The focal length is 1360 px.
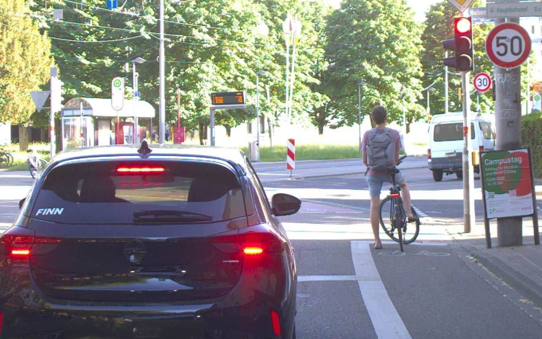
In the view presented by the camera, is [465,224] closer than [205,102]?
Yes

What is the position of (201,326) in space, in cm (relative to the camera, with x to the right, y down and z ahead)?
(-35, 79, 689)

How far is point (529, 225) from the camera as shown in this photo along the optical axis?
22.4 meters

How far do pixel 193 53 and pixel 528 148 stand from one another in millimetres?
40368

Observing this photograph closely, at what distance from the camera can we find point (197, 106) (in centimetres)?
7661

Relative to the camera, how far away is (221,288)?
697 centimetres

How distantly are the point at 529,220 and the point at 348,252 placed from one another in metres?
6.86

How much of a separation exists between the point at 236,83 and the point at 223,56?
192cm

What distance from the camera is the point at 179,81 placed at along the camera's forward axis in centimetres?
7603

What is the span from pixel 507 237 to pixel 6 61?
46590mm

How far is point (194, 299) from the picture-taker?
6.93 meters

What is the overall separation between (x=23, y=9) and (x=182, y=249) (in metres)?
57.3

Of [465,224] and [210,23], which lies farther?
[210,23]

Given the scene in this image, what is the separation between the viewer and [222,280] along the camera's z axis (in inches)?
275

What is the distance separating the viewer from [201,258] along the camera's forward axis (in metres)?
6.94

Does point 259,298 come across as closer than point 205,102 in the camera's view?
Yes

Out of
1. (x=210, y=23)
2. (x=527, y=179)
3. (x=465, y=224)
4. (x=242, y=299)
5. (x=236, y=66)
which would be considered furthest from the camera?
(x=236, y=66)

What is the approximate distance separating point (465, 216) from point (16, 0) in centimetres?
4252

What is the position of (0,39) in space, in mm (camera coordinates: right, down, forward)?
(-13100, -6237, 65529)

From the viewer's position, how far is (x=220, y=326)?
6934 mm

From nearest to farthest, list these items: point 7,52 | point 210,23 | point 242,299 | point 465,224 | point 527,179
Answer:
point 242,299 → point 465,224 → point 527,179 → point 7,52 → point 210,23

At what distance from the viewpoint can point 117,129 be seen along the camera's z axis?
62.8m

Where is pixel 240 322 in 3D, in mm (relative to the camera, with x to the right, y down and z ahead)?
(-157, 780, 6989)
